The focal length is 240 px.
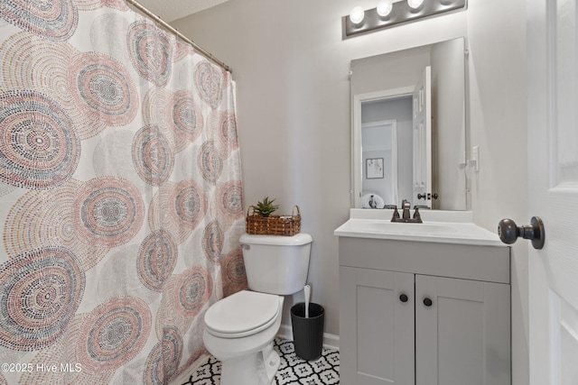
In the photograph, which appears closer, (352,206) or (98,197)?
(98,197)

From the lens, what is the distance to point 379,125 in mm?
1521

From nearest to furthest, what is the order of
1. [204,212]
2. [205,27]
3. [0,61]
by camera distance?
[0,61], [204,212], [205,27]

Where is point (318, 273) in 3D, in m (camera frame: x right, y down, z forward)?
(0.20, 0.56, 1.68)

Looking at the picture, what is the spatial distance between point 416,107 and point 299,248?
1110 millimetres

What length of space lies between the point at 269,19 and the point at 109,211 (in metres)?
1.66

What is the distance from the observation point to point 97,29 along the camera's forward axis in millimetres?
1024

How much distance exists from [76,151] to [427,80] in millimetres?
1762

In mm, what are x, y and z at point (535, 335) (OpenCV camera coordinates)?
(498, 290, 495)

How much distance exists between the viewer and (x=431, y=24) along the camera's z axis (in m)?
1.40

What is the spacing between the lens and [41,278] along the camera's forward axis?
85 centimetres

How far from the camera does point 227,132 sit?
179 centimetres

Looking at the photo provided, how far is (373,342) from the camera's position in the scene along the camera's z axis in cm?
107

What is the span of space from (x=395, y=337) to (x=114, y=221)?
4.30ft

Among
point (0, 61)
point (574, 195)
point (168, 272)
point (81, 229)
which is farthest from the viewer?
point (168, 272)

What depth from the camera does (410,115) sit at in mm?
1457

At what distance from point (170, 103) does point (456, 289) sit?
5.38 feet

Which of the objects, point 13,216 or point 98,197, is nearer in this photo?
point 13,216

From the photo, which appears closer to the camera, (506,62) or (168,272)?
(506,62)

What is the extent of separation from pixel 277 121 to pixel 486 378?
170cm

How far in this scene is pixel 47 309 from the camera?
2.83 ft

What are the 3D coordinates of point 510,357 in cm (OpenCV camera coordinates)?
(80, 59, 88)

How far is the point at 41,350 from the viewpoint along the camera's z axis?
2.76 feet
